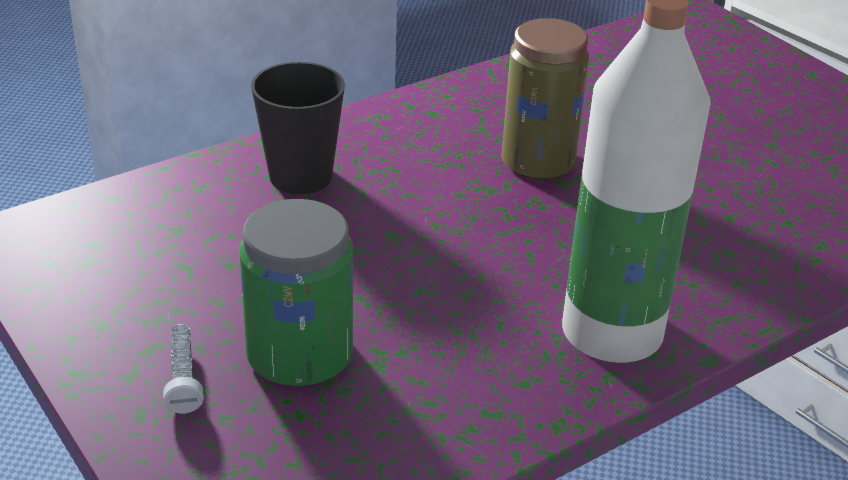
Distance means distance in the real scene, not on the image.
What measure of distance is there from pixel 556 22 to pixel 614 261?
328 millimetres

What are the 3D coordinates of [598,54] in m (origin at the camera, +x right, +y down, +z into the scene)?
(0.207, -0.220, 1.478)

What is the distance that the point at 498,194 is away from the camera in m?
1.237

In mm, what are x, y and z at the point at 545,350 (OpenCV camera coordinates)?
(103, 94, 1053)

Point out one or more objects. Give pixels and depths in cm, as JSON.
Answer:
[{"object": "bottle", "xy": [636, 190], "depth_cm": 94.0}, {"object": "bolt", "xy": [183, 382], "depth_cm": 96.3}]

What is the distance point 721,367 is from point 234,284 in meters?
0.429

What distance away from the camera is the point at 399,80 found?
330.8 centimetres

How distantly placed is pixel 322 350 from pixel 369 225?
228 mm

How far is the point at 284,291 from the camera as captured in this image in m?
0.942

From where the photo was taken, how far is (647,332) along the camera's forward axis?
1.031 m

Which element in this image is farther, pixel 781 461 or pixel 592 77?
pixel 781 461

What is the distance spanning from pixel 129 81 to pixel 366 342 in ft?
5.140

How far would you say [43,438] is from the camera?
223.2 cm

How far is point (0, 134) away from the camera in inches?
119.21

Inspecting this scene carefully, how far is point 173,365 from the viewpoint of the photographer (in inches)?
39.23

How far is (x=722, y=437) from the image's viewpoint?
2.294 m

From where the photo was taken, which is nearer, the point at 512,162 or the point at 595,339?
the point at 595,339
